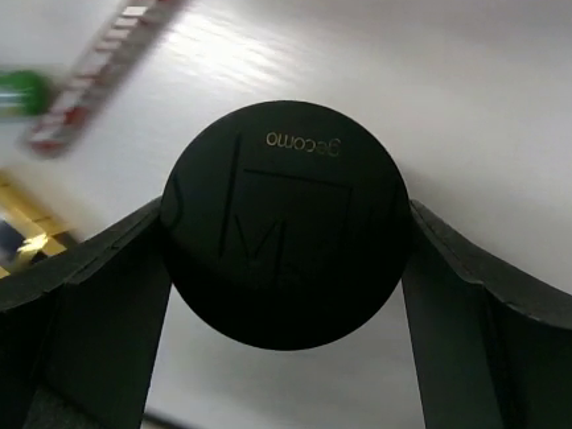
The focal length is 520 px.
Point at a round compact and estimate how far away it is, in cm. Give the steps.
Location: (286, 207)
Edge pixels: (267, 104), (305, 348)
Span in pixels = √((305 − 267)² + (348 − 104)²) = 247 px
Real span ≈ 5.7 cm
Distance from the camera = focal length × real span / span in pixels = 520 × 5.7 / 247 = 12.0 cm
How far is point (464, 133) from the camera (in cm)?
19.6
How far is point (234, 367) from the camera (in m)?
0.198
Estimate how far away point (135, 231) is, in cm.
11.3
